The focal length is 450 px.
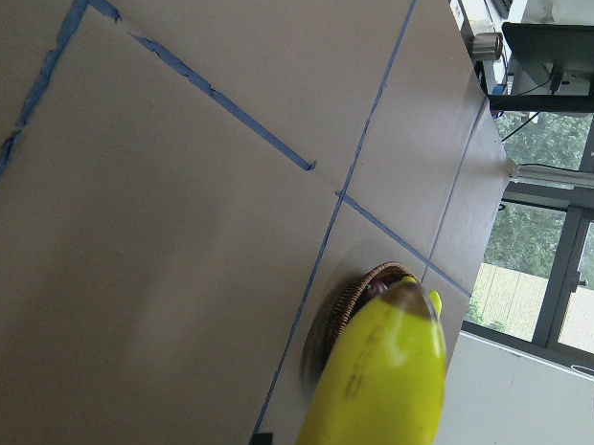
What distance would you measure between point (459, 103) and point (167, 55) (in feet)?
2.257

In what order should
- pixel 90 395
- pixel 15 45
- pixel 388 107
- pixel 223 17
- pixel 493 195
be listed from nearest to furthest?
pixel 15 45 → pixel 90 395 → pixel 223 17 → pixel 388 107 → pixel 493 195

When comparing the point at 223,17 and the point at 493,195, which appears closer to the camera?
the point at 223,17

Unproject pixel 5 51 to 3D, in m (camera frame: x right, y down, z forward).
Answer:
(-0.184, -0.108, 0.280)

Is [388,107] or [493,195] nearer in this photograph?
[388,107]

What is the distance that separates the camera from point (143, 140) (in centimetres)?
36.8

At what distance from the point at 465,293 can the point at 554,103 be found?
0.527 meters

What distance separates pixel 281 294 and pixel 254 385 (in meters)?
0.118

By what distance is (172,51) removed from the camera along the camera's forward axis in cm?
37.3

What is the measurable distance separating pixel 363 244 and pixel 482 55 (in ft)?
1.885

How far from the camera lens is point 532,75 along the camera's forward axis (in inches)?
43.02

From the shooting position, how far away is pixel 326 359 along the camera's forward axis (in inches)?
26.08

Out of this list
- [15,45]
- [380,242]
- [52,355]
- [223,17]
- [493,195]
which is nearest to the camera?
[15,45]

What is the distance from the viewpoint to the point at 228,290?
0.484 metres

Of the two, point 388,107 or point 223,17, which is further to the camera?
point 388,107

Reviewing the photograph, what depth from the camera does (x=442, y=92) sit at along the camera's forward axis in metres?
0.815

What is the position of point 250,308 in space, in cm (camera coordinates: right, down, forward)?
(-5.4, 10.0, 51.9)

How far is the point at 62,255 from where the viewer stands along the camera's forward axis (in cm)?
33.6

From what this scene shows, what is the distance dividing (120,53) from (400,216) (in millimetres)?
562

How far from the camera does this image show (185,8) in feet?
1.225

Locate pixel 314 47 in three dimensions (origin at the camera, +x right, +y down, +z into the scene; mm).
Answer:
(20, -202, 513)

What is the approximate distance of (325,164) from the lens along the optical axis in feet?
1.887

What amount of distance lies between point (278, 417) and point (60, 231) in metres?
0.410
